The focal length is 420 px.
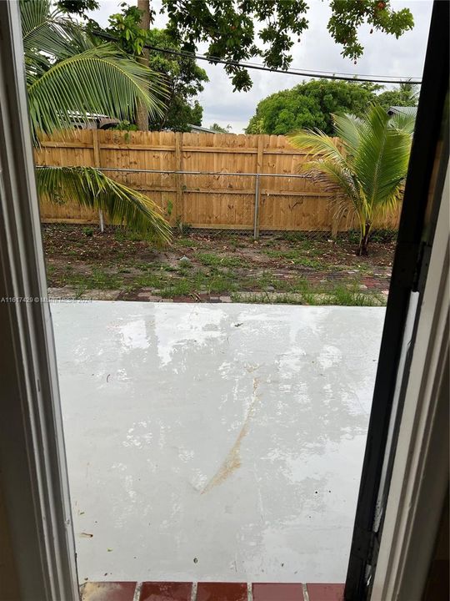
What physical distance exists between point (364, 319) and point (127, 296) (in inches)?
90.5

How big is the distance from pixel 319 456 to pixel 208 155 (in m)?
5.71

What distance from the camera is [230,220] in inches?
269

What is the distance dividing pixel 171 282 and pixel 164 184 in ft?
8.41

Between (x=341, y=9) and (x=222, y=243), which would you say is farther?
(x=222, y=243)

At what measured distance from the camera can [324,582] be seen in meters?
1.16

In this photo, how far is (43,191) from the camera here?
11.0ft

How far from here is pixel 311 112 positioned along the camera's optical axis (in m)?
10.4

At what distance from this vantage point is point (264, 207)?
6727 millimetres

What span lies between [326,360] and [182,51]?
5.86 metres

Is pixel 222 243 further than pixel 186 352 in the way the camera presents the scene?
Yes

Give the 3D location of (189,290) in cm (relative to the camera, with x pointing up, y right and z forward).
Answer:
(11, -38, 442)

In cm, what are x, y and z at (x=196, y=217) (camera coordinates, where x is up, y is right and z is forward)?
(136, -47, 682)

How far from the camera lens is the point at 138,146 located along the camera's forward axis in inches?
255

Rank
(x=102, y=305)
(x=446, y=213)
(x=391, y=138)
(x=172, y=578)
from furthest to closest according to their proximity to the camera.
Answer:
(x=391, y=138) → (x=102, y=305) → (x=172, y=578) → (x=446, y=213)

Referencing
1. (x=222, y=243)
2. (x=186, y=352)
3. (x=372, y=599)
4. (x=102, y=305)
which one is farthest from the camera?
(x=222, y=243)

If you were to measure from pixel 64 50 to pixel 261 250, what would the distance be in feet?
12.5

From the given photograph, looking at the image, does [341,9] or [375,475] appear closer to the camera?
[375,475]

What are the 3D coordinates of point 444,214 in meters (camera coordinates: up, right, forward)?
(0.14, 0.35, 0.66)

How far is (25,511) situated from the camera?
2.59 ft

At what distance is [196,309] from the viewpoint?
132 inches

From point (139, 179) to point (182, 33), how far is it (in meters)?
2.15

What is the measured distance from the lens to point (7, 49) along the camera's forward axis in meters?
0.59
